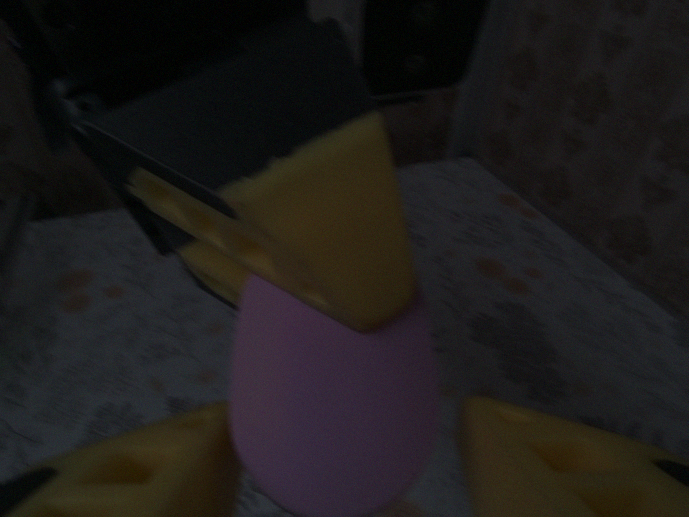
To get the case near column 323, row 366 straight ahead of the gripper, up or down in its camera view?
Up, in the image.
